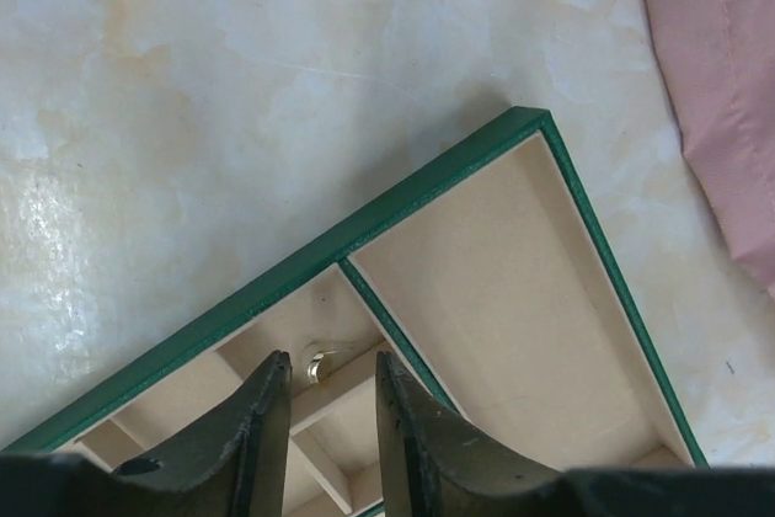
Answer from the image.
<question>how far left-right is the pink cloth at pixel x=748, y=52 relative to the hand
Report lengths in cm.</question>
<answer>Right 12.3 cm.</answer>
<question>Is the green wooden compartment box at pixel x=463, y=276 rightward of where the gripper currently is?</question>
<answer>Yes.</answer>
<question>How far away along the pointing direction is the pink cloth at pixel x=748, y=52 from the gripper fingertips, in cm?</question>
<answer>Roughly 7.4 cm.</answer>
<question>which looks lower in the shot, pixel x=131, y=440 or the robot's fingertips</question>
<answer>Pixel x=131, y=440.</answer>
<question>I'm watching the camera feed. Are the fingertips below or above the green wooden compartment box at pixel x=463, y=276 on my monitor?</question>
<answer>Below.</answer>
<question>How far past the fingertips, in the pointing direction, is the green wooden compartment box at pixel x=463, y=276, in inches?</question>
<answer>Roughly 1.4 in.</answer>
